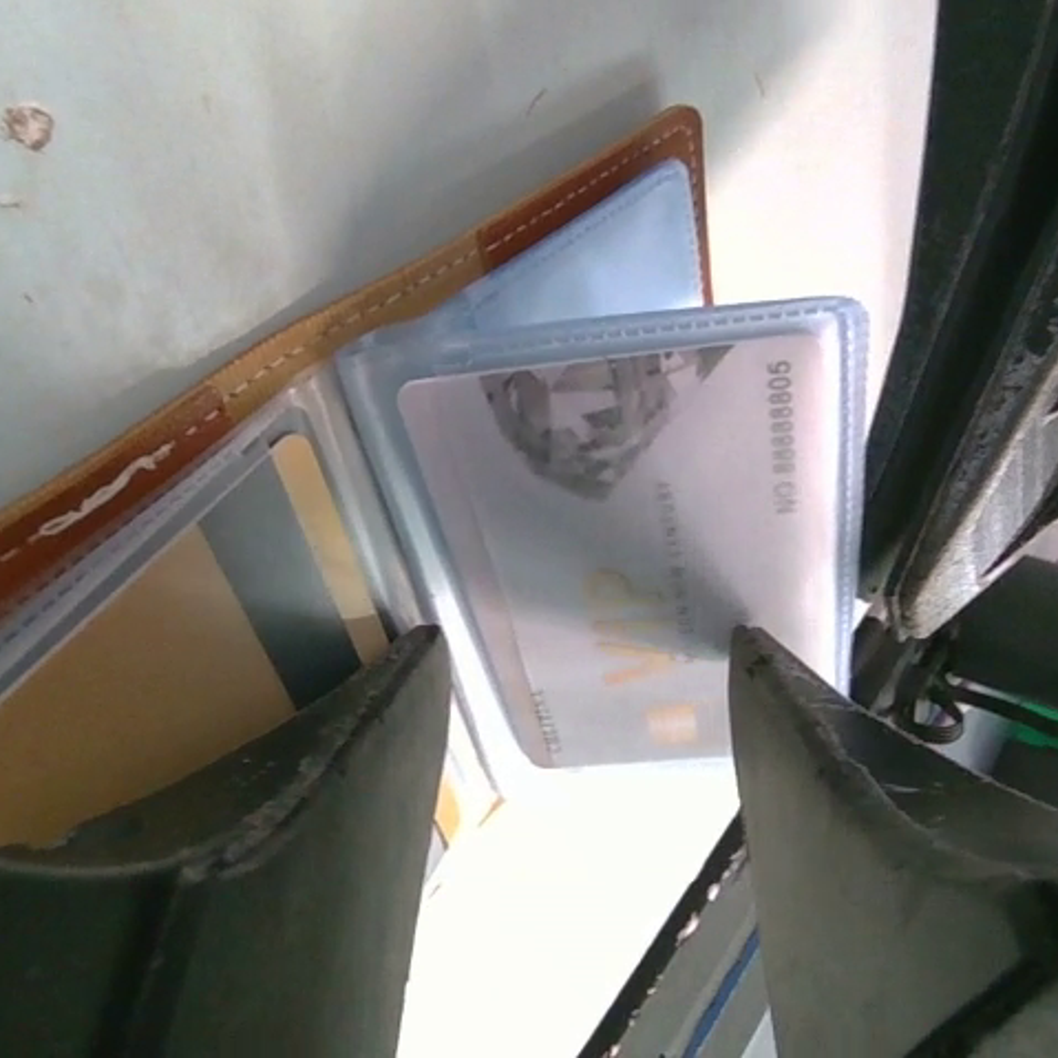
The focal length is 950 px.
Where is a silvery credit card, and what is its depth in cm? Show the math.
Position in the image: (617, 467)
Edge pixels: (409, 558), (858, 520)
Size in the image = sqrt((858 - 409)^2 + (558 - 520)^2) = 451 px
True size: about 6.4 cm
Depth = focal length * true size / size in the image = 950 * 6.4 / 451 = 13.5 cm
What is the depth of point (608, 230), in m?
0.154
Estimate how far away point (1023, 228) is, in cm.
12.8
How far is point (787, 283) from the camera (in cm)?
22.5
